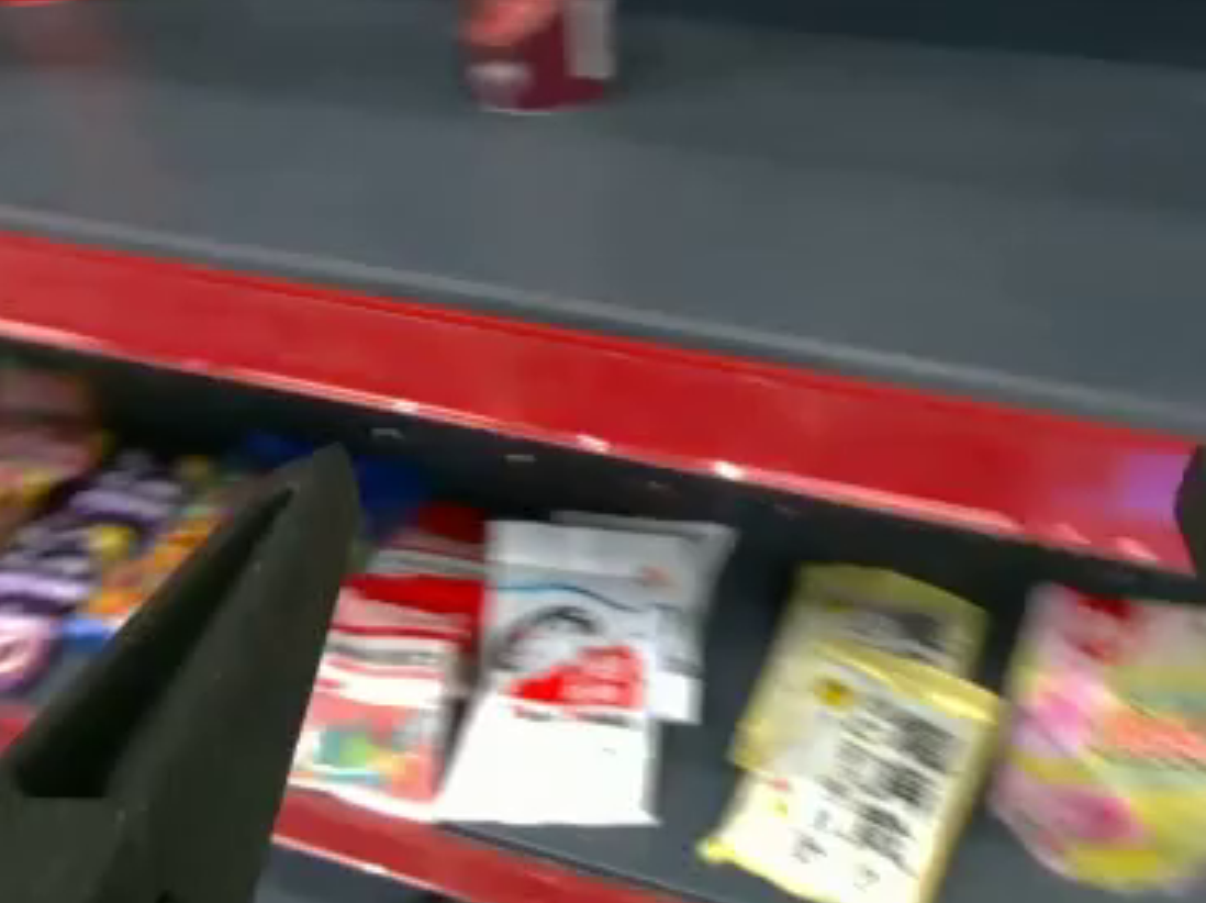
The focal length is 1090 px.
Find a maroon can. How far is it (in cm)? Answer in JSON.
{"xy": [535, 8], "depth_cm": 46.1}
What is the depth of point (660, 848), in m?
0.689
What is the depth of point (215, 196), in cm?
43.5
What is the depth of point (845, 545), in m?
0.841
